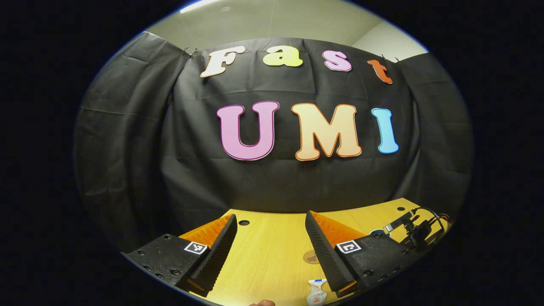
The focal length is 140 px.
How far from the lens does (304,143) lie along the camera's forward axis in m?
0.618

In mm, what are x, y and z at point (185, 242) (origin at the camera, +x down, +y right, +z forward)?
(69, -60, 61)

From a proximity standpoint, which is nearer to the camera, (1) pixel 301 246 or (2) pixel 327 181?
(1) pixel 301 246

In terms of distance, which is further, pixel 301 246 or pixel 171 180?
pixel 171 180

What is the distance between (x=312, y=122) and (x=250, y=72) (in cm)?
48.4

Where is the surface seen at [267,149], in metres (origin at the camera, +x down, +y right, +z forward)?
(-0.030, -0.017, 0.630)

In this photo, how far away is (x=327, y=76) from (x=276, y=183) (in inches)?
28.63

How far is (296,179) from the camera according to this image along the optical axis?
637mm

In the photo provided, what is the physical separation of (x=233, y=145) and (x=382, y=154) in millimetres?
796

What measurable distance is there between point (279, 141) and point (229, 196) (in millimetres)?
422

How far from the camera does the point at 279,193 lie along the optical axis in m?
0.652

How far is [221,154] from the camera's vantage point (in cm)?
65.9

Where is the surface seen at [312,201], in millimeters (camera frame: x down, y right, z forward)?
(265, 207, 637)

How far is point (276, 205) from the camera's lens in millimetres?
661

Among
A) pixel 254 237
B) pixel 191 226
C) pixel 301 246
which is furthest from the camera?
pixel 191 226

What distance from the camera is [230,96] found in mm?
647

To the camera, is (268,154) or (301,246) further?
(268,154)

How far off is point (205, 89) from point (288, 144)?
61.6cm

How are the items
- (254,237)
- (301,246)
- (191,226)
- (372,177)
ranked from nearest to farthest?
(301,246)
(254,237)
(372,177)
(191,226)

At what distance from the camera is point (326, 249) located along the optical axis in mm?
69

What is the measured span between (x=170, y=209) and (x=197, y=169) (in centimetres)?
42.6

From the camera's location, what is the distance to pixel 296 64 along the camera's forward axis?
62.8 cm

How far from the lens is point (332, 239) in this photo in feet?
0.263
